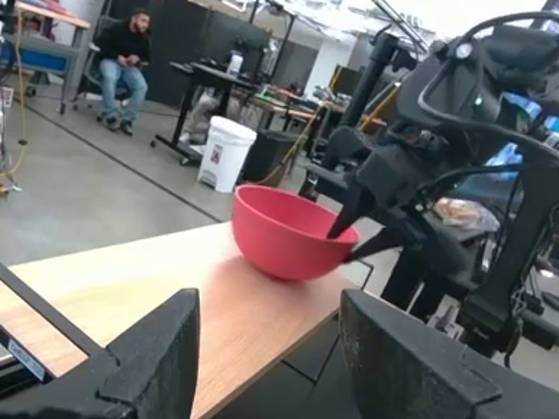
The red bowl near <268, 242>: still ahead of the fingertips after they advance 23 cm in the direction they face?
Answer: Yep.
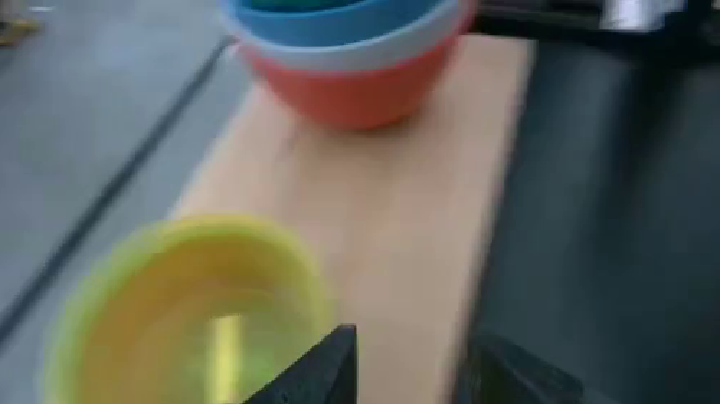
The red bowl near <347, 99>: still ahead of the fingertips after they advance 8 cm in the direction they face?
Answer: Yep.
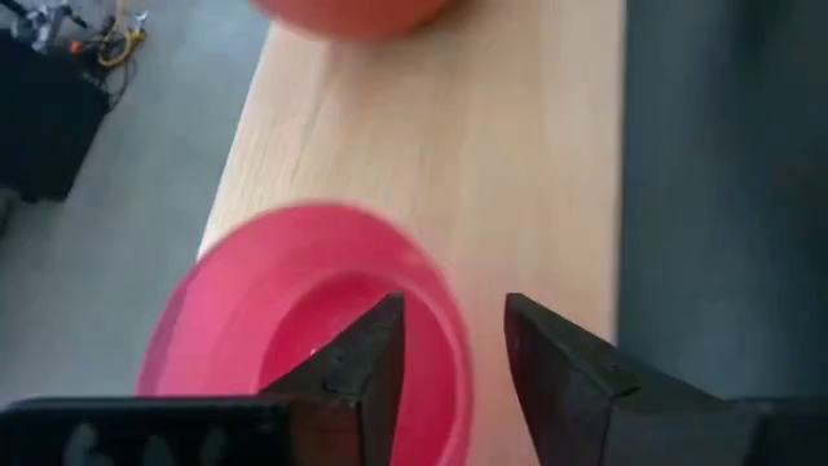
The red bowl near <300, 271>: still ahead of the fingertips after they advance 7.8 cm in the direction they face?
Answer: Nope.
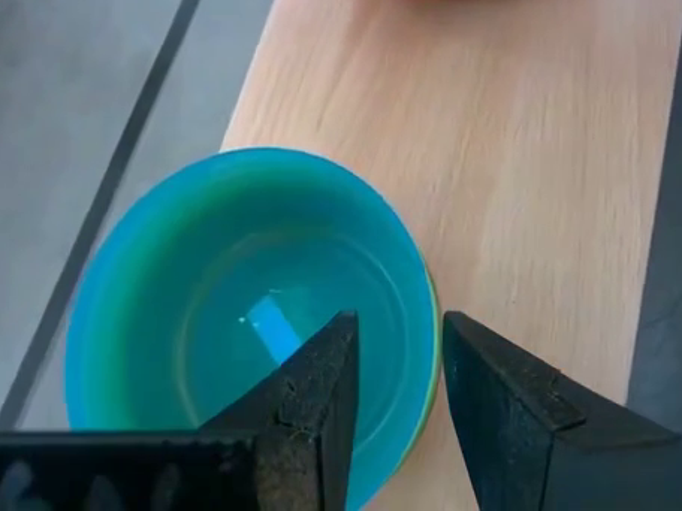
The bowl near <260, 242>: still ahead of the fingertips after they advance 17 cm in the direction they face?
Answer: Nope.
